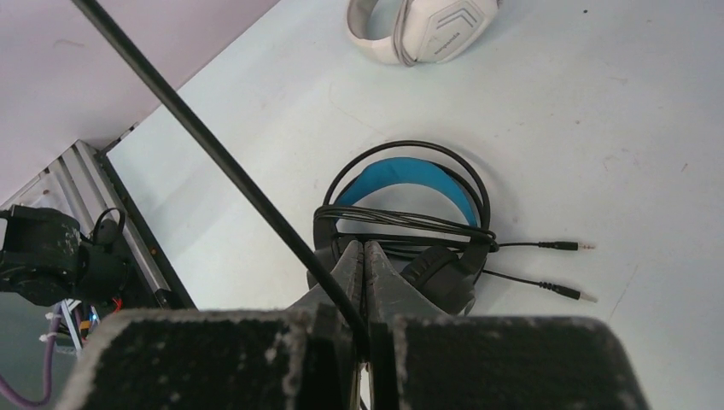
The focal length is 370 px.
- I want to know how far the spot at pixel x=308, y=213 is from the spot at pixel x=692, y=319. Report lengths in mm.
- 381 millimeters.
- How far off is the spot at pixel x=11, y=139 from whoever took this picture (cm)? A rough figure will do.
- 58 centimeters.
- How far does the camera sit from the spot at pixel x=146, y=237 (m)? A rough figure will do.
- 0.51 meters.
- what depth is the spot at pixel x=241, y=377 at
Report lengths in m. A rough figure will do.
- 0.03 meters.
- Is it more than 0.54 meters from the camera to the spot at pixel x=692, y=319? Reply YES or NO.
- NO.
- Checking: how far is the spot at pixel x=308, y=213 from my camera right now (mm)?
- 448 millimeters.
